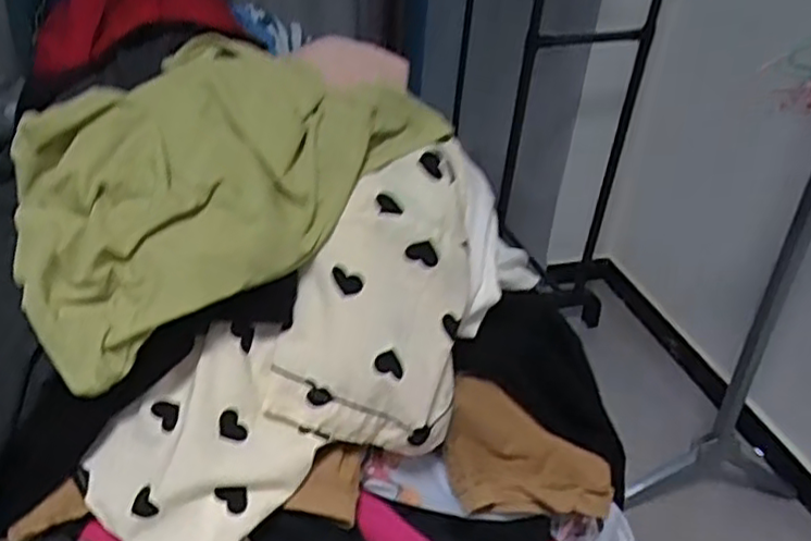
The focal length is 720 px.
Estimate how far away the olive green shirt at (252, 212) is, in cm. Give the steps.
Opposite edges: (44, 352), (429, 107)
Actual size ~ 36.7 cm
Size in pixels = sqrt((429 - 44)**2 + (352 - 107)**2) = 456 px
Distance = focal length * actual size / size in pixels = 720 * 36.7 / 456 = 57.9 cm
